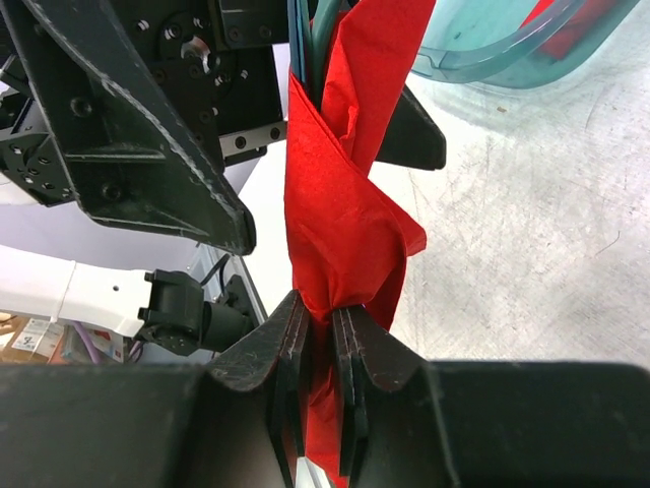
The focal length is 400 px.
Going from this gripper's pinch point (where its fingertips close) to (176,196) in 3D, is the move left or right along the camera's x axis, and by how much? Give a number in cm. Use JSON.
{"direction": "left", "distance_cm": 4.1}

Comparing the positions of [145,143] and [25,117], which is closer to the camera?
[145,143]

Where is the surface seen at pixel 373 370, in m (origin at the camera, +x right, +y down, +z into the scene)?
(0.009, 0.023, 0.073)

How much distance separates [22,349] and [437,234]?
2.694ft

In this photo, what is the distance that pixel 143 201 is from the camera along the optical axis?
0.461 feet

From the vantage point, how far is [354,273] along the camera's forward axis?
0.366 ft

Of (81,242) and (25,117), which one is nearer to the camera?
(25,117)

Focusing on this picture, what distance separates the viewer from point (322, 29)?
0.357ft

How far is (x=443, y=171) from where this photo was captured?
0.39 metres

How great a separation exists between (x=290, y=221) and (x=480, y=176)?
11.26 inches

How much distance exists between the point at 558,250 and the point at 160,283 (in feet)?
1.33

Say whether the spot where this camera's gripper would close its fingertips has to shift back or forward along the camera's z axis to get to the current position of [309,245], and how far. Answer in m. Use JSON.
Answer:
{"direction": "back", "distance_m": 0.037}

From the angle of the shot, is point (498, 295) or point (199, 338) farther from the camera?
point (199, 338)

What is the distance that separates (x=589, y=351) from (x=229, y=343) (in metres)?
0.41

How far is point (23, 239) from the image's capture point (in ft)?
2.16

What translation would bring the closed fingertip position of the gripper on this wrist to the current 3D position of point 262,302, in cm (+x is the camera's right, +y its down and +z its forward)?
(-8.1, 6.5, 41.0)

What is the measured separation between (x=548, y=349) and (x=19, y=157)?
1.167 ft

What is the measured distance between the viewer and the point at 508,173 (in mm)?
332

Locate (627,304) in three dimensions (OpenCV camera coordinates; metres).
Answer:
(0.186, 0.038, 0.241)

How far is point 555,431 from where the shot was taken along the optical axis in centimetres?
3.0

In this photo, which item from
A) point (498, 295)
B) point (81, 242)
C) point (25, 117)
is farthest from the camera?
point (81, 242)

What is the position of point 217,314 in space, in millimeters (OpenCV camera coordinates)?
(-136, 93, 516)

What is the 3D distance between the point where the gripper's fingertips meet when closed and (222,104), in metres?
0.10

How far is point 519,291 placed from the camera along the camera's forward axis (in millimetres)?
293

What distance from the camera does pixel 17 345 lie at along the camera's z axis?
2.509 ft

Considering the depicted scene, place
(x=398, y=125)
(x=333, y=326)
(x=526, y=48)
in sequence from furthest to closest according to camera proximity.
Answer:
(x=526, y=48) → (x=398, y=125) → (x=333, y=326)

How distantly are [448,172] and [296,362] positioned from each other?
1.105ft
